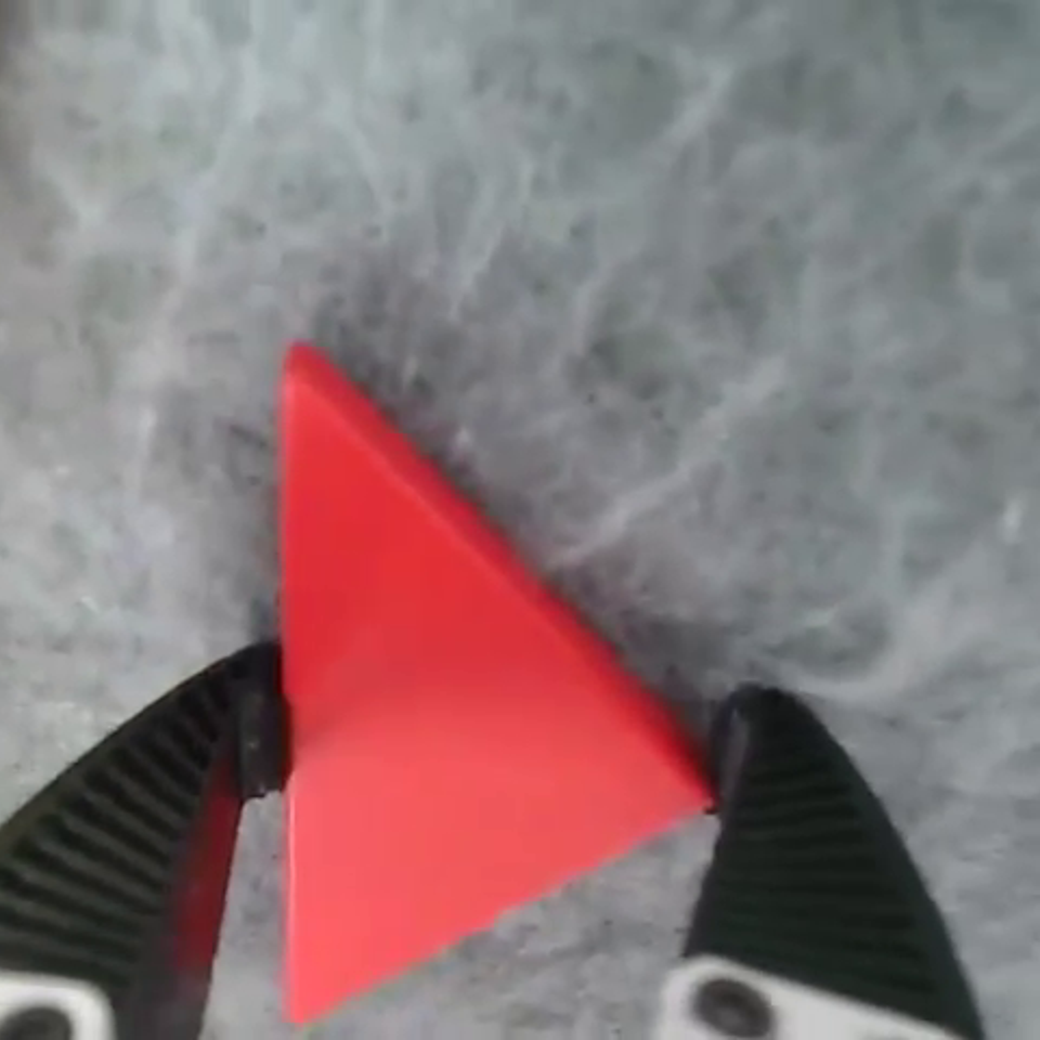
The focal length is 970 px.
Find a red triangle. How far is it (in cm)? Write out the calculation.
Location: (482, 757)
Edge pixels: (285, 682), (634, 678)
Size in the image = √((634 - 285)² + (682 - 678)²) = 349 px
Real size ≈ 3.9 cm
Distance from the camera = focal length · real size / size in the image = 970 · 3.9 / 349 = 10.8 cm
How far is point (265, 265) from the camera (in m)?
0.091
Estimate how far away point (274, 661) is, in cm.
11.0
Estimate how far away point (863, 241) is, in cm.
8.8
